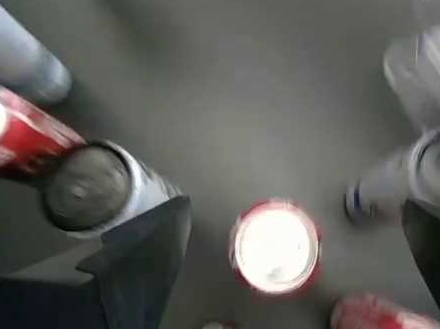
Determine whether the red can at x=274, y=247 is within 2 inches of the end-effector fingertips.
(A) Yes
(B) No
B

